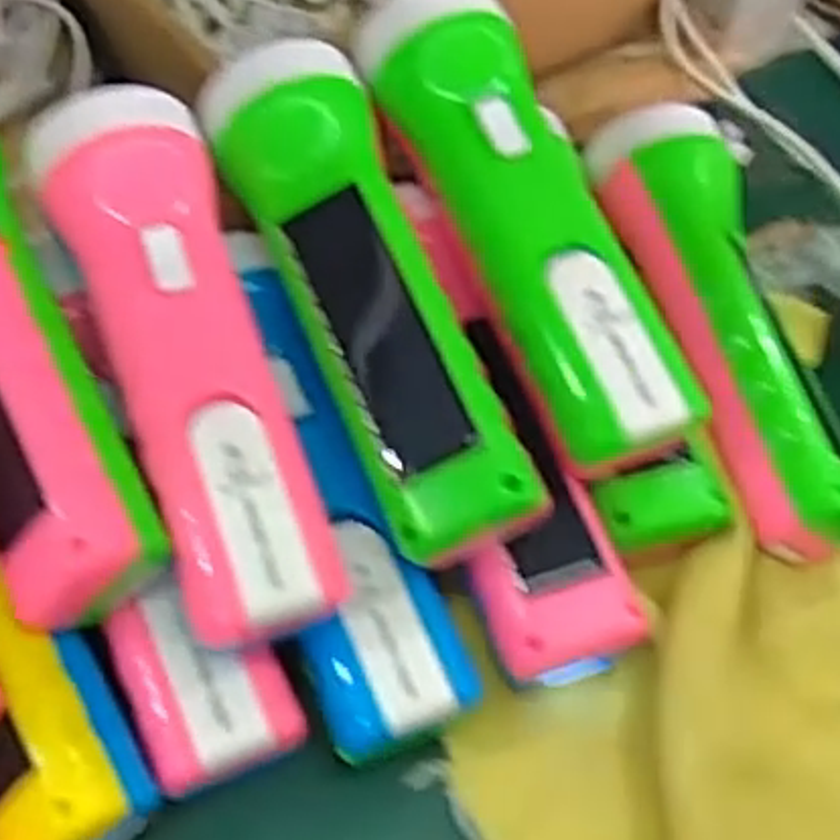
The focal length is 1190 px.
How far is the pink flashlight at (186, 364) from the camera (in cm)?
33.4
